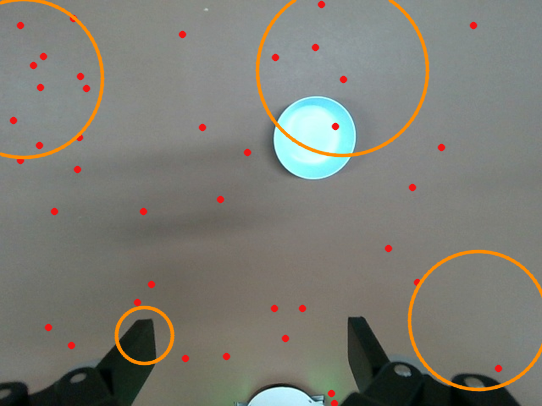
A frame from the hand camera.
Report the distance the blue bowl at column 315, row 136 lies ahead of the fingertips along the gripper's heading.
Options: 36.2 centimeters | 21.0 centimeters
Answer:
36.2 centimeters
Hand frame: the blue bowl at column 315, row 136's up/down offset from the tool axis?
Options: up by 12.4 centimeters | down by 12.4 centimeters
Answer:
up by 12.4 centimeters
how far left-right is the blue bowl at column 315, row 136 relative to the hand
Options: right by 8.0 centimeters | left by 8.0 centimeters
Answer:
right by 8.0 centimeters
